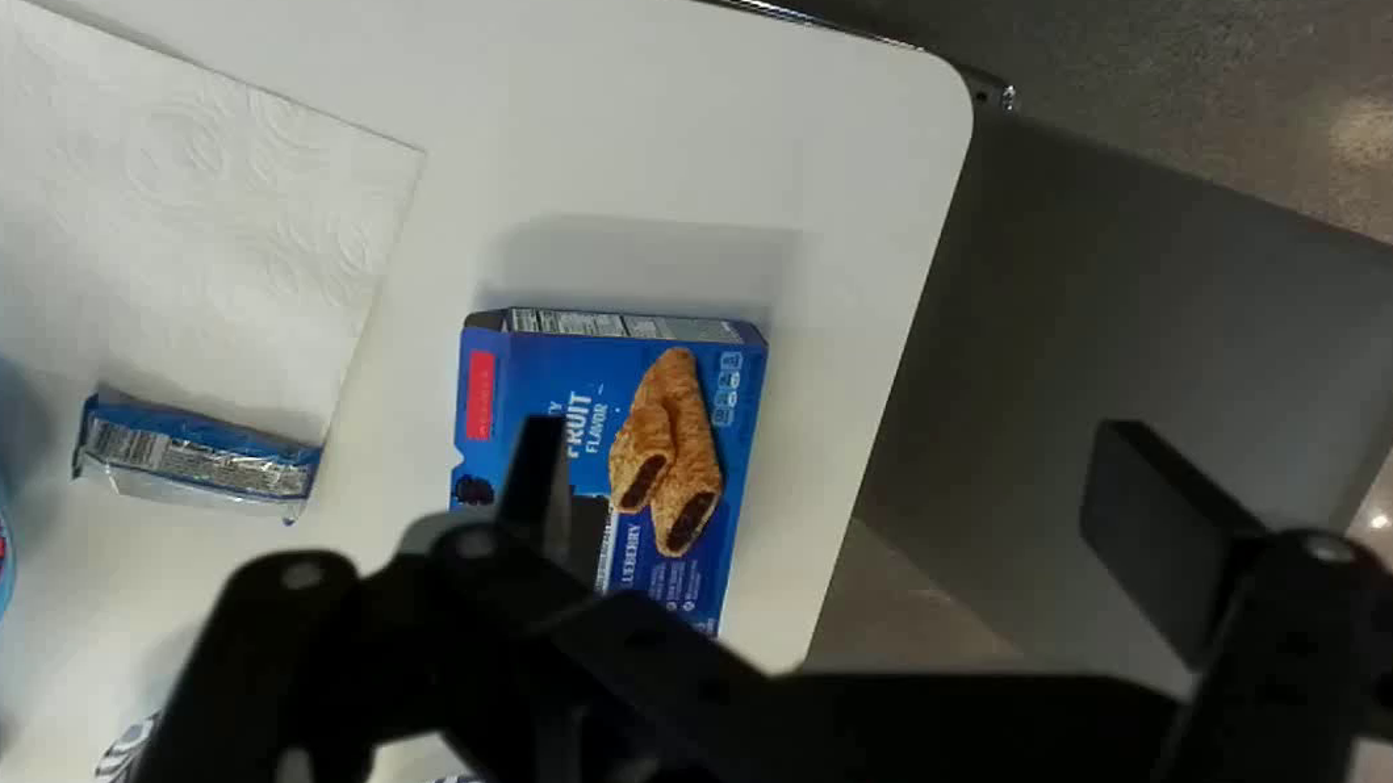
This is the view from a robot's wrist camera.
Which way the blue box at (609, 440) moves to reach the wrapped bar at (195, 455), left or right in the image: left.
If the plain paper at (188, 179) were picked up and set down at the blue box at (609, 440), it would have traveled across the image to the right.
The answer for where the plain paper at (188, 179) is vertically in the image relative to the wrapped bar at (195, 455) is up.
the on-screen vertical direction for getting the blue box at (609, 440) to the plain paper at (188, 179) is up
